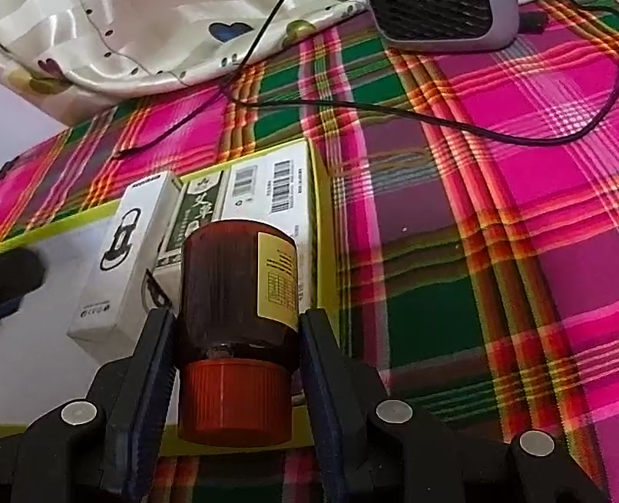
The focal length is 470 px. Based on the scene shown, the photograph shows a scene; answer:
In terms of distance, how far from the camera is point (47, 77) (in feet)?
1.46

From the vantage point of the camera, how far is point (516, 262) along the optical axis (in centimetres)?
18.2

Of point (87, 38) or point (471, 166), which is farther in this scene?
point (87, 38)

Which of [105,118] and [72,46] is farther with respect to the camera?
[105,118]

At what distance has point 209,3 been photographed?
40.2cm

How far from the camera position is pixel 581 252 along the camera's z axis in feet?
0.56

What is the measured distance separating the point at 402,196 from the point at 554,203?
0.253ft

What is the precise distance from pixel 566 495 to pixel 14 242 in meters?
0.35

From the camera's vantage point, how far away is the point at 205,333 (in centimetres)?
10.7

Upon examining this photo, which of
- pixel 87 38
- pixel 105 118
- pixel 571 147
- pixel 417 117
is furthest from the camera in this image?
pixel 105 118

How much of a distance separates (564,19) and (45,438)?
0.39 m

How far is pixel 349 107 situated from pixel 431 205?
11.6 centimetres

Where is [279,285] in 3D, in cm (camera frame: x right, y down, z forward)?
(-0.7, 0.8, 11.8)

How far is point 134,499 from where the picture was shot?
0.225 ft

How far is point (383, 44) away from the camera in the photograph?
0.37 metres

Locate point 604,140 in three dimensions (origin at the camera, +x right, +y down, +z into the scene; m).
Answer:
(0.153, -0.051, 0.204)

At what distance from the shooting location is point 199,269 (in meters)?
0.12
